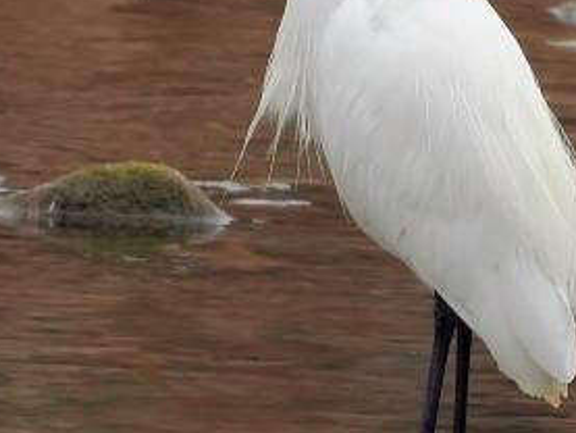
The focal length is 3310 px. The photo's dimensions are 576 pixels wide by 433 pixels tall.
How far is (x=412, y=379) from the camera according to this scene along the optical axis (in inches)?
403

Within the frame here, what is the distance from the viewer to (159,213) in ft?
41.2

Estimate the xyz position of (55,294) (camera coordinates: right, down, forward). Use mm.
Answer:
(-792, 265, 11297)

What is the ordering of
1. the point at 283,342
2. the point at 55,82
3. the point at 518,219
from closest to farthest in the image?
the point at 518,219 → the point at 283,342 → the point at 55,82

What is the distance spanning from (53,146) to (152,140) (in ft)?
1.83

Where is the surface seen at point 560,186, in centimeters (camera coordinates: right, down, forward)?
(69, -8, 833)

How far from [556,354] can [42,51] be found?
8.70 m

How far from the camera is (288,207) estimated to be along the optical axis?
13.2 m

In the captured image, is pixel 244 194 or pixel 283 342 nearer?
pixel 283 342

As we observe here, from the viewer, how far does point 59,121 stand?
14.8 metres

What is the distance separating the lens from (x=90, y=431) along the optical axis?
369 inches

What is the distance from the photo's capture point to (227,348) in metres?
10.6

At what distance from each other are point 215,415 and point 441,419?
68 centimetres

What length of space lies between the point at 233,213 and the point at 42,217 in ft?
2.80

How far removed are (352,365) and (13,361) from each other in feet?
3.48

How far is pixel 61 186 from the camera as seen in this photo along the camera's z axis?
1261cm

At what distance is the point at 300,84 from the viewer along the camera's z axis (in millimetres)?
8777

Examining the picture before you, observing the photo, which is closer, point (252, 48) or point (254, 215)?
point (254, 215)

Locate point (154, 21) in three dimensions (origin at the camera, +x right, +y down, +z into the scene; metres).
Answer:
(-0.72, -1.05, 17.83)

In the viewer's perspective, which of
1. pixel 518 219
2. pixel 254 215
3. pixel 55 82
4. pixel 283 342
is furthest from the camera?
pixel 55 82

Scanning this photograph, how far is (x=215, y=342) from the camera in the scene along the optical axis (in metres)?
10.7

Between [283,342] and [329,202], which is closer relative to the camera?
[283,342]

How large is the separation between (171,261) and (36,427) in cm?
263
